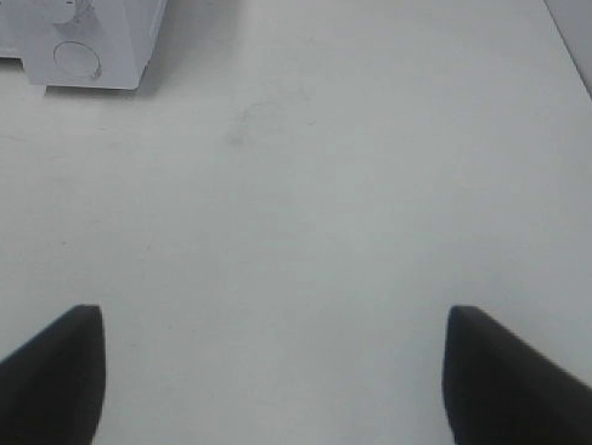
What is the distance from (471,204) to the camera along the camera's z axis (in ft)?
1.536

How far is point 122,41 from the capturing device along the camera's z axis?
470 mm

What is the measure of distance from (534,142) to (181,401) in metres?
0.351

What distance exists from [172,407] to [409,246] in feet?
0.642

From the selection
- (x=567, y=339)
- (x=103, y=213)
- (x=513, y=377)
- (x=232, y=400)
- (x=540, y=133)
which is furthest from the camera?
(x=540, y=133)

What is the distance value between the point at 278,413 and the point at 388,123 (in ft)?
0.877

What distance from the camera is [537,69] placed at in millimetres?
576

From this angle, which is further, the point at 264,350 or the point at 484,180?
the point at 484,180

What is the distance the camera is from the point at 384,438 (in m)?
0.357

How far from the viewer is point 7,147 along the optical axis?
482 millimetres

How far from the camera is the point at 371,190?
472 millimetres

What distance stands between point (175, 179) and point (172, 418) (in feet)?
0.608

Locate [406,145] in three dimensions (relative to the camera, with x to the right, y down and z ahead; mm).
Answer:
(92, -64, 504)

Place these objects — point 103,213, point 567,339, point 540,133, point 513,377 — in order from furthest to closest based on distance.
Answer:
point 540,133, point 103,213, point 567,339, point 513,377

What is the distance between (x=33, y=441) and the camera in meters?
0.086

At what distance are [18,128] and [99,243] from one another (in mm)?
145

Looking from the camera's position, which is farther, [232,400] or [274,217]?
[274,217]

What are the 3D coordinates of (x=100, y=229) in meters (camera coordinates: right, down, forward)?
(-0.142, 0.005, 0.438)

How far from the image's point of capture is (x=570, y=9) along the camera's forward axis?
0.626 m

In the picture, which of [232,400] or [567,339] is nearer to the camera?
[232,400]

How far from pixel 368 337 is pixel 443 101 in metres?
0.247

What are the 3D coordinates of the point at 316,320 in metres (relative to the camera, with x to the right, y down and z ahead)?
(0.013, 0.064, 0.401)

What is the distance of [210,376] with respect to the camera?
0.375 metres
